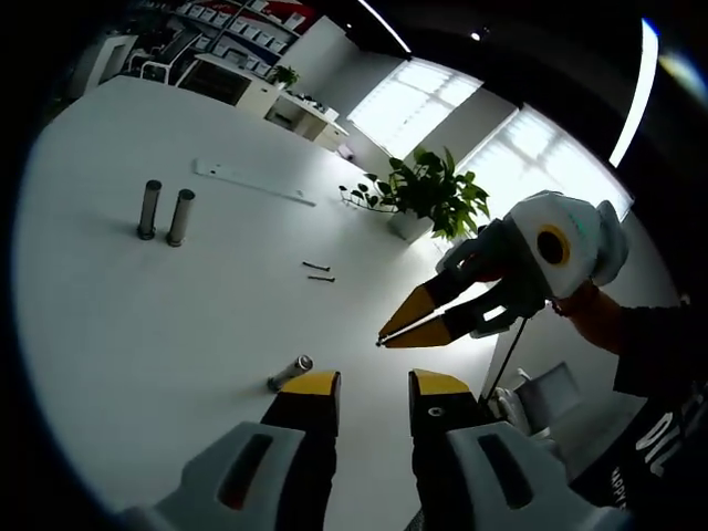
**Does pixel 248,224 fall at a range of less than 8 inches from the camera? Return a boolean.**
false

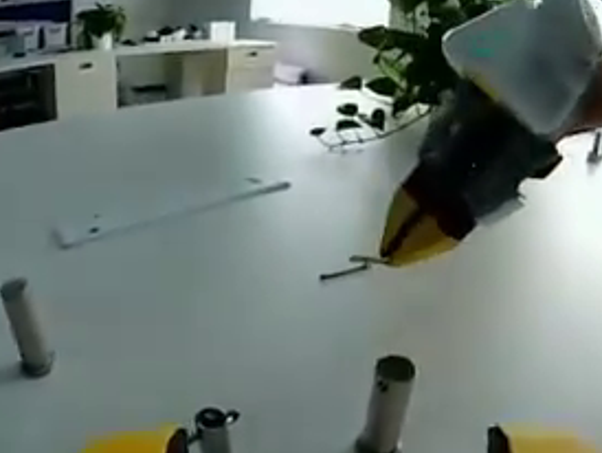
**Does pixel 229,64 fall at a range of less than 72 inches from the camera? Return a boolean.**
false

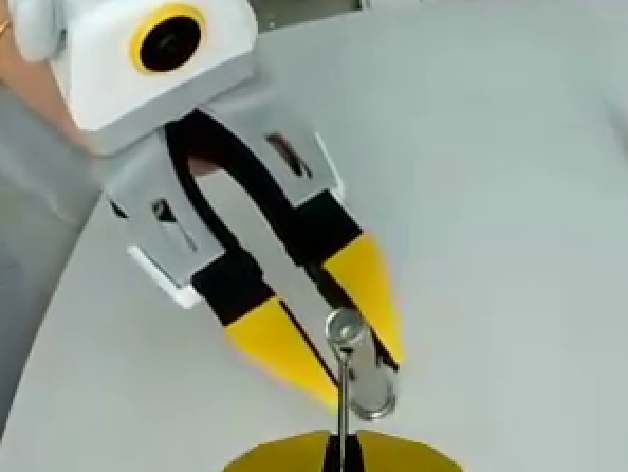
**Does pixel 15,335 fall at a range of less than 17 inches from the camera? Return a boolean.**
true

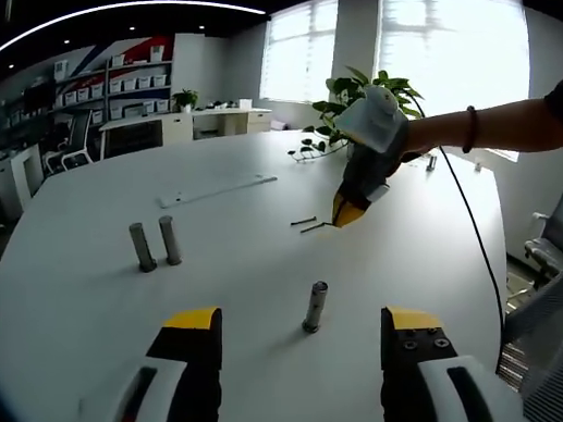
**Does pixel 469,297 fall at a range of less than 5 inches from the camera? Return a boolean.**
false

